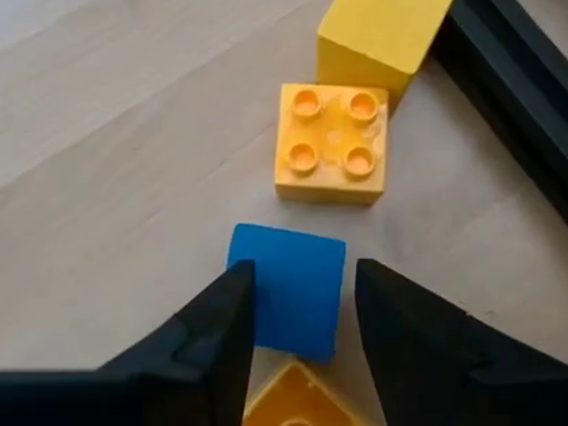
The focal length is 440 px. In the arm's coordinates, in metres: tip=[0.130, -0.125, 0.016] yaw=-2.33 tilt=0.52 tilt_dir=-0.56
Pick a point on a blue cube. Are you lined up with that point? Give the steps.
Blue cube: pixel (289, 286)
Going straight down, the gripper lands at: (316, 280)
Error right in the image ~ -0.007 m
Error up in the image ~ -0.001 m
Image right, in the arm's axes = (cos(yaw), sin(yaw)) = (cos(-2.33), sin(-2.33)) = (-0.688, -0.725)
Image up, in the arm's axes = (-sin(yaw), cos(yaw)) = (0.725, -0.688)
Move = error right * image right + error up * image up = -0.007 * (-0.688, -0.725) + (-0.001) * (0.725, -0.688) = (0.004, 0.006) m
Goal = tip + move = (0.130, -0.125) + (0.004, 0.006) = (0.134, -0.119) m
Length of the move = sqrt(0.004**2 + 0.006**2) = 0.007 m
Lined up (within 0.02 m)? 0.007 < 0.02, so yes
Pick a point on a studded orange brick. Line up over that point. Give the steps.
Studded orange brick: pixel (332, 143)
Going straight down, the gripper lands at: (316, 280)
Error right in the image ~ 0.004 m
Error up in the image ~ 0.040 m
Image right, in the arm's axes = (cos(yaw), sin(yaw)) = (cos(-2.33), sin(-2.33)) = (-0.688, -0.725)
Image up, in the arm's axes = (-sin(yaw), cos(yaw)) = (0.725, -0.688)
Move = error right * image right + error up * image up = 0.004 * (-0.688, -0.725) + 0.040 * (0.725, -0.688) = (0.026, -0.030) m
Goal = tip + move = (0.130, -0.125) + (0.026, -0.030) = (0.156, -0.155) m
Length of the move = sqrt(0.026**2 + (-0.030)**2) = 0.040 m
Lined up already (within 0.02 m)? 0.040 >= 0.02, so no
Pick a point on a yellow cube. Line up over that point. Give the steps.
Yellow cube: pixel (382, 26)
Going straight down, the gripper lands at: (316, 280)
Error right in the image ~ 0.019 m
Error up in the image ~ 0.072 m
Image right, in the arm's axes = (cos(yaw), sin(yaw)) = (cos(-2.33), sin(-2.33)) = (-0.688, -0.725)
Image up, in the arm's axes = (-sin(yaw), cos(yaw)) = (0.725, -0.688)
Move = error right * image right + error up * image up = 0.019 * (-0.688, -0.725) + 0.072 * (0.725, -0.688) = (0.039, -0.063) m
Goal = tip + move = (0.130, -0.125) + (0.039, -0.063) = (0.169, -0.188) m
Length of the move = sqrt(0.039**2 + (-0.063)**2) = 0.074 m
Lined up already (within 0.02 m)? 0.074 >= 0.02, so no
